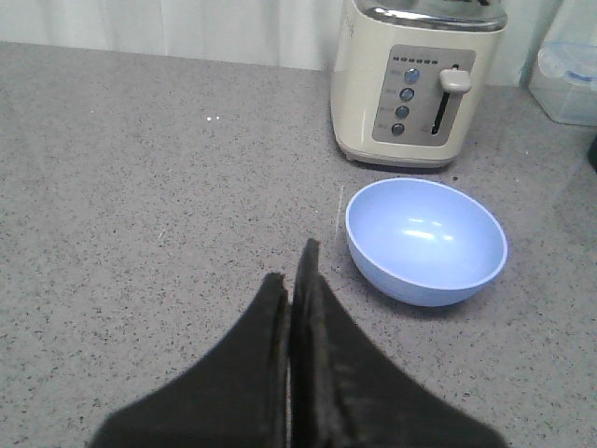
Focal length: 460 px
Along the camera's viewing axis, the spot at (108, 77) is 64.7 cm out.
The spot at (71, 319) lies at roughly 35.2 cm from the camera.
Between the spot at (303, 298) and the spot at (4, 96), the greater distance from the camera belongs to the spot at (4, 96).
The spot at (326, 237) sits 43.8 cm from the camera.
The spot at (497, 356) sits 35.5 cm from the camera.
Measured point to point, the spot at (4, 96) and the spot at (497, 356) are 63.2 cm apart.
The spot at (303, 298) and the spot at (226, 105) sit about 53.5 cm from each other.
